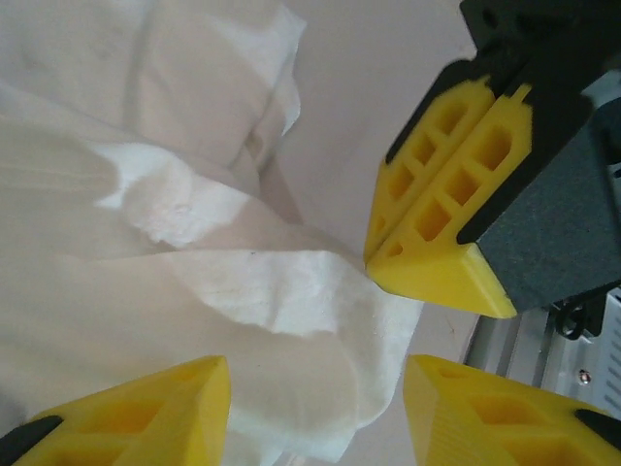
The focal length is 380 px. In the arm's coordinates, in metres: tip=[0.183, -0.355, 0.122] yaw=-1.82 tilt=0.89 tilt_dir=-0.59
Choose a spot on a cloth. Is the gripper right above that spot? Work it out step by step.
Cloth: at (146, 262)
Spot straight below the gripper: (272, 376)
Offset right in the picture ≈ -0.045 m
Offset up in the picture ≈ 0.034 m
Picture right, in the arm's axes = (cos(yaw), sin(yaw)) = (cos(-1.82), sin(-1.82)) = (-0.247, -0.969)
Picture up, in the arm's axes = (-sin(yaw), cos(yaw)) = (0.969, -0.247)
Move = offset right × picture right + offset up × picture up = -0.045 × (-0.247, -0.969) + 0.034 × (0.969, -0.247) = (0.044, 0.035) m
New position = tip + move = (0.183, -0.355) + (0.044, 0.035) = (0.227, -0.320) m
Distance to move = √(0.044² + 0.035²) = 0.056 m
Lined up (within 0.02 m)? 0.056 ≥ 0.02, so no
